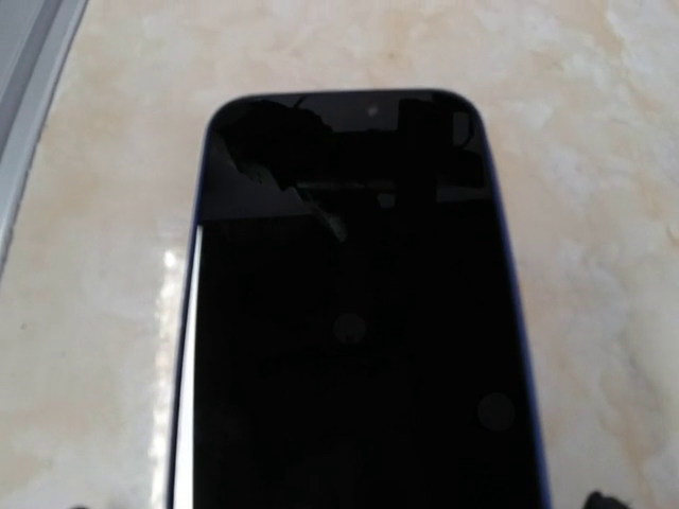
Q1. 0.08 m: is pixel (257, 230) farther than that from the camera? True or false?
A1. True.

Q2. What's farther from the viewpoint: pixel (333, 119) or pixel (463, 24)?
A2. pixel (463, 24)

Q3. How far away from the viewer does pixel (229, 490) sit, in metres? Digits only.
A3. 0.09

